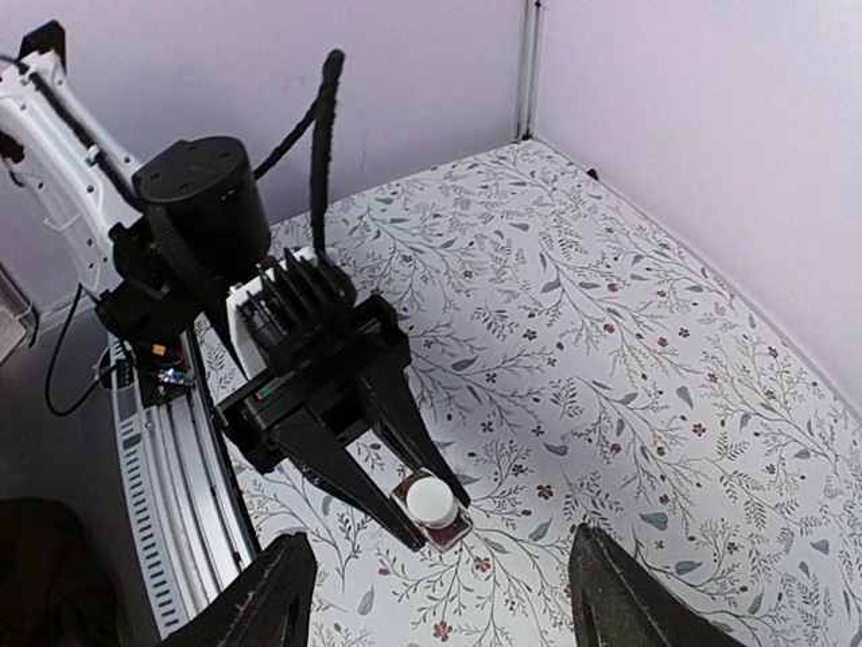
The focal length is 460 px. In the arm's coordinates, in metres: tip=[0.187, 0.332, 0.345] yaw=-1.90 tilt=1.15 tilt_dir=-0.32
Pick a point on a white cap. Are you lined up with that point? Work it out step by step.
White cap: at (433, 506)
Going straight down, the gripper lands at: (453, 624)
Error right in the picture: about -0.004 m
Error up in the picture: about 0.034 m
Picture right, in the arm's axes = (cos(yaw), sin(yaw)) = (cos(-1.90), sin(-1.90)) = (-0.323, -0.946)
Picture up, in the arm's axes = (-sin(yaw), cos(yaw)) = (0.946, -0.323)
Move = error right * picture right + error up * picture up = -0.004 * (-0.323, -0.946) + 0.034 * (0.946, -0.323) = (0.033, -0.007) m
Target = tip + move = (0.187, 0.332) + (0.033, -0.007) = (0.220, 0.325) m
Length of the move = sqrt(0.033^2 + (-0.007)^2) = 0.034 m
Lined up (within 0.02 m)? 0.034 >= 0.02, so no
